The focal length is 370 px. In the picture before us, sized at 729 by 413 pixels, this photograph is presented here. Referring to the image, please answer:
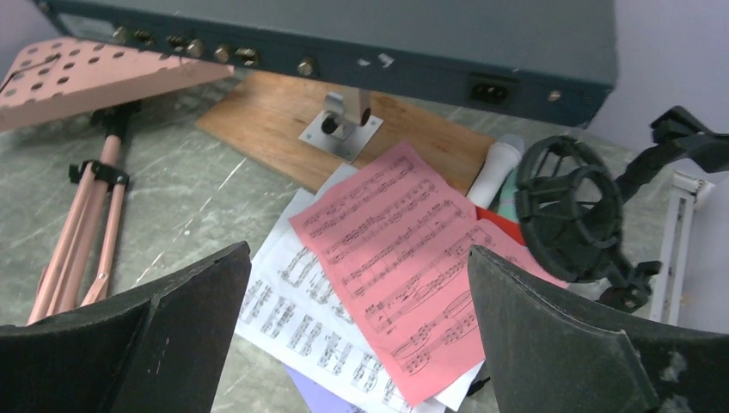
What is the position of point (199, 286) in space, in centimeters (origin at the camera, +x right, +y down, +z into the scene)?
(-4.9, 2.3, 10.6)

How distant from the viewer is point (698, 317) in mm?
463

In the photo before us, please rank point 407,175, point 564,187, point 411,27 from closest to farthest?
1. point 564,187
2. point 411,27
3. point 407,175

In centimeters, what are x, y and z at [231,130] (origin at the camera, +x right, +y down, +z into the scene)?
(-22.7, -12.1, 60.4)

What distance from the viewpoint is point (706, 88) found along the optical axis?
1.533ft

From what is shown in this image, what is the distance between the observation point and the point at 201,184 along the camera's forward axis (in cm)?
56.8

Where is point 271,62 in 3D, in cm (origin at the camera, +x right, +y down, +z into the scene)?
(-7.5, -10.7, 28.0)

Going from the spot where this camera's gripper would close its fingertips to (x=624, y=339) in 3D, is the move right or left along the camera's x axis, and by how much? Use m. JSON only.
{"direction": "right", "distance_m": 0.044}

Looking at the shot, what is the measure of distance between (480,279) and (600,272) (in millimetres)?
161

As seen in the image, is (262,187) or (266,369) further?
(262,187)

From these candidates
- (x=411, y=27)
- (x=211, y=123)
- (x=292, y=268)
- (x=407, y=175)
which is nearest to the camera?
(x=411, y=27)

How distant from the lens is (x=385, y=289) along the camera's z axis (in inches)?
18.00

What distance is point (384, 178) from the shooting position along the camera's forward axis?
0.535 m

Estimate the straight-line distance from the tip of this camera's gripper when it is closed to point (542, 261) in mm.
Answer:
136

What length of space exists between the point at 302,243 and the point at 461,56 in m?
0.336

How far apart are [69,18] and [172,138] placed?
328mm

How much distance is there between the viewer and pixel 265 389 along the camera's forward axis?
424mm

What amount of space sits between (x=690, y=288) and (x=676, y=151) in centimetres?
29.7

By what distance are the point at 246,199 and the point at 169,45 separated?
0.950 ft

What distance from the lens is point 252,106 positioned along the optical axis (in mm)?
630

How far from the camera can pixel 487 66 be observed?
0.233m

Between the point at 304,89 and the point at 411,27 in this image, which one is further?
the point at 304,89

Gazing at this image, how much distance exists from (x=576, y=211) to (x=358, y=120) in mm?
365

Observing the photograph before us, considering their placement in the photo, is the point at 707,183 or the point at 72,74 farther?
the point at 72,74

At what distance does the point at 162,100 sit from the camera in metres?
0.659

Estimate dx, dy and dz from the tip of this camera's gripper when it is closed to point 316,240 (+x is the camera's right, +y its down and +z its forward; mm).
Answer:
(-67, 29, 349)

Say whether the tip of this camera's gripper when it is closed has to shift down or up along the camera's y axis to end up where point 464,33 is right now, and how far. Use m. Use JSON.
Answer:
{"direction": "up", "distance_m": 0.132}
